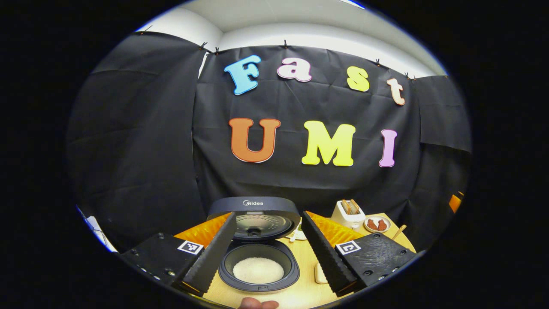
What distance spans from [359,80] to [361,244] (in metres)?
1.021

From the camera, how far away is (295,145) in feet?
2.590

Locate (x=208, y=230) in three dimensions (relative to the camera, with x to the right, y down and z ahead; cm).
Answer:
(-5.8, 7.6, 9.6)

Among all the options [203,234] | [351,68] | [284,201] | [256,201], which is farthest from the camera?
[351,68]

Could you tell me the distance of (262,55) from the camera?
0.699 metres

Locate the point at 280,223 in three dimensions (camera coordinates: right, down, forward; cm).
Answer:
(1.8, 19.2, 30.9)

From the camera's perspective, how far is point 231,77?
0.747m

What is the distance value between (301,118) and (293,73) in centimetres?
34.6

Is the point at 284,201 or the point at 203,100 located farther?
the point at 203,100

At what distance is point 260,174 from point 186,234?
745mm

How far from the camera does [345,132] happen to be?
2.418 feet

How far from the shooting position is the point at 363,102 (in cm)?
68.4

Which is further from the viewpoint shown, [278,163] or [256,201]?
[278,163]

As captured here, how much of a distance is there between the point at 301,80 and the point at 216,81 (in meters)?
0.570

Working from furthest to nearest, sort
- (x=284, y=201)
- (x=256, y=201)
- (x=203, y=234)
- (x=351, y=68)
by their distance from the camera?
(x=351, y=68)
(x=284, y=201)
(x=256, y=201)
(x=203, y=234)

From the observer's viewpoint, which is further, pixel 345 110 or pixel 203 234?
pixel 345 110

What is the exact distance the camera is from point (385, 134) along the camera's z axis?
25.93 inches

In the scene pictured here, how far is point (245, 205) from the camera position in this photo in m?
0.230

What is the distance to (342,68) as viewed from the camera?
65.2cm

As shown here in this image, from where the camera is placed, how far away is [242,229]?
12.52 inches

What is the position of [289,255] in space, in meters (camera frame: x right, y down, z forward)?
(0.046, 0.321, 0.293)

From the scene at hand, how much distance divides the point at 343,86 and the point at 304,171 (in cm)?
67.9

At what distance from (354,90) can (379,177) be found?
2.240 ft
